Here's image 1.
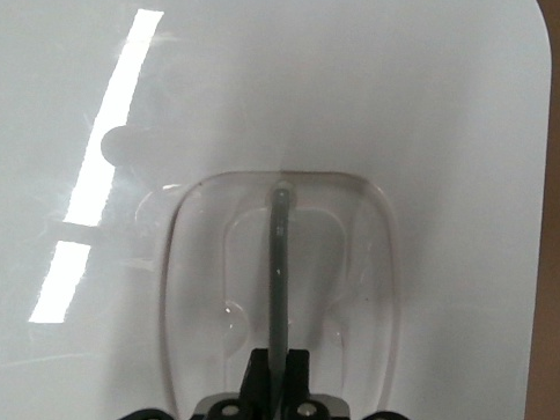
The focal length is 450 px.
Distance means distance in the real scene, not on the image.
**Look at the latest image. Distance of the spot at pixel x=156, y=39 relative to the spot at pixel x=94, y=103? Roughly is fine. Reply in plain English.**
The spot at pixel x=156, y=39 lies at a distance from the spot at pixel x=94, y=103 of about 38 mm.

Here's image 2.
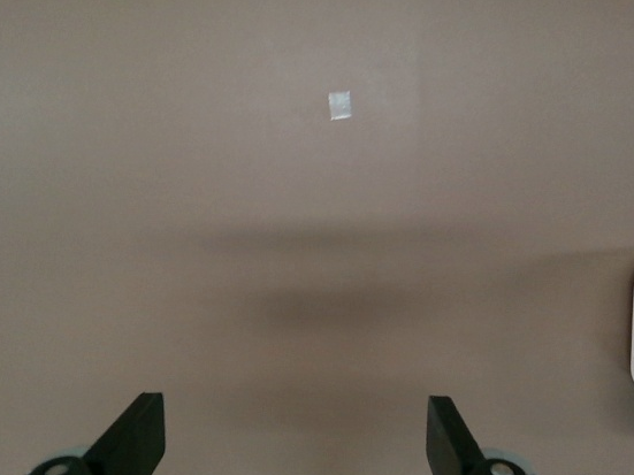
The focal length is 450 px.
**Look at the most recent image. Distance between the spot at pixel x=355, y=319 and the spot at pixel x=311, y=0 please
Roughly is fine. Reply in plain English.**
The actual distance between the spot at pixel x=355, y=319 and the spot at pixel x=311, y=0 is close to 361 mm.

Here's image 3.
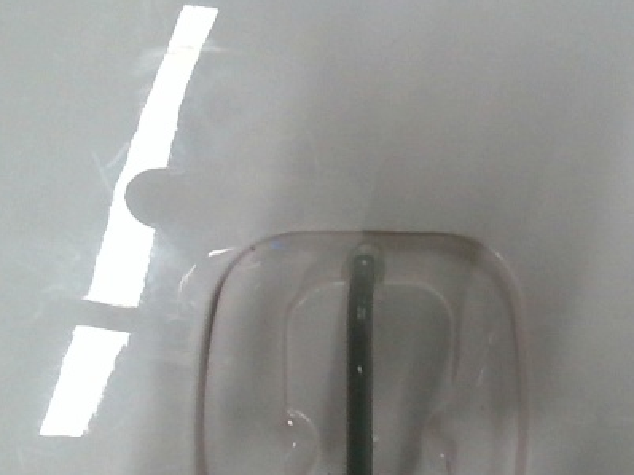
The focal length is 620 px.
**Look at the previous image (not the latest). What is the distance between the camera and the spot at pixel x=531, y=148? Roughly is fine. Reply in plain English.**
Along the camera's viewing axis, the spot at pixel x=531, y=148 is 478 mm out.

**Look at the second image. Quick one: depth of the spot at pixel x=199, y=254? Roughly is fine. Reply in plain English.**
By my estimate, the spot at pixel x=199, y=254 is 537 mm from the camera.

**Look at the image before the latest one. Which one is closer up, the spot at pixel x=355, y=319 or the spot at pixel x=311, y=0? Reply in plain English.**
Of the spot at pixel x=355, y=319 and the spot at pixel x=311, y=0, the camera is closer to the spot at pixel x=311, y=0.

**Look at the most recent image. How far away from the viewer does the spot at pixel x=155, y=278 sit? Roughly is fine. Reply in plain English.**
By my estimate, the spot at pixel x=155, y=278 is 203 mm from the camera.

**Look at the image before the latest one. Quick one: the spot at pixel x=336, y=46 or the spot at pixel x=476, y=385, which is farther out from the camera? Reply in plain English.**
Given the spot at pixel x=476, y=385 and the spot at pixel x=336, y=46, the farther one from the lens is the spot at pixel x=476, y=385.

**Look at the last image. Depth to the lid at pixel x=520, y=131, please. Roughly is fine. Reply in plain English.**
The camera sees the lid at pixel x=520, y=131 at a depth of 204 mm.

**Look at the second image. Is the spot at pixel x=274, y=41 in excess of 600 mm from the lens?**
Nope

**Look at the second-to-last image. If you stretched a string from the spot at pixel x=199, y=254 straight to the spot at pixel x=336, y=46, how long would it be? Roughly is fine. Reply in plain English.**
Between the spot at pixel x=199, y=254 and the spot at pixel x=336, y=46, the distance is 283 mm.

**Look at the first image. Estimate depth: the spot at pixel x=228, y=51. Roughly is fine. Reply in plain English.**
Relative to the camera, the spot at pixel x=228, y=51 sits at a depth of 196 mm.

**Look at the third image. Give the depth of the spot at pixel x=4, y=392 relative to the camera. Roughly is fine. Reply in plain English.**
Measured from the camera, the spot at pixel x=4, y=392 is 199 mm away.

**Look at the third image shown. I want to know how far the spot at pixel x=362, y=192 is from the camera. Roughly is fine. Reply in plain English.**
From the lens, the spot at pixel x=362, y=192 is about 205 mm away.

